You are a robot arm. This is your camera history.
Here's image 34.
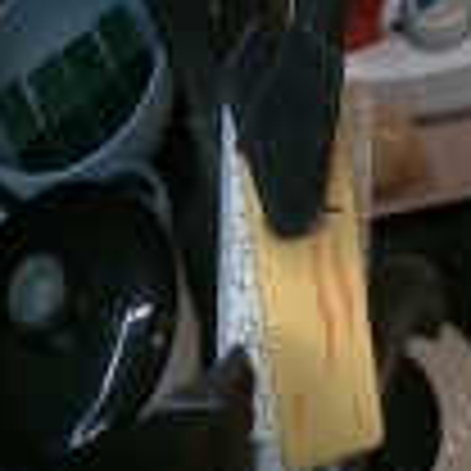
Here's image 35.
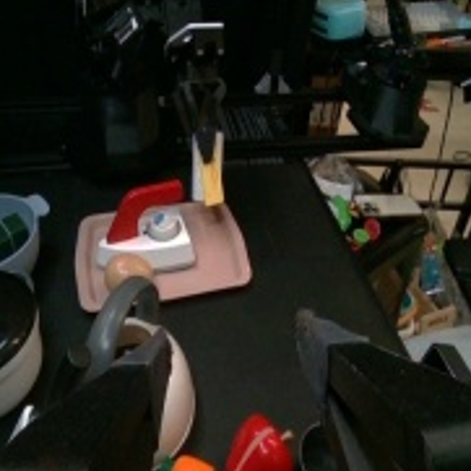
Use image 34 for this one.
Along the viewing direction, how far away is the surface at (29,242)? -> 36.3cm
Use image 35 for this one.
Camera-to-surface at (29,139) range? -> 73.2cm
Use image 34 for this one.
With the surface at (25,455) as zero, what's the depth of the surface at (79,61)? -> 10.8cm
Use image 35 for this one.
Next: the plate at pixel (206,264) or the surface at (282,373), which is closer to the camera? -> the surface at (282,373)
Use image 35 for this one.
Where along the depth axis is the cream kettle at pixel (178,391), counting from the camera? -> 36.5cm
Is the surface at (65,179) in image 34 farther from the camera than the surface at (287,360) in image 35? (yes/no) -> no
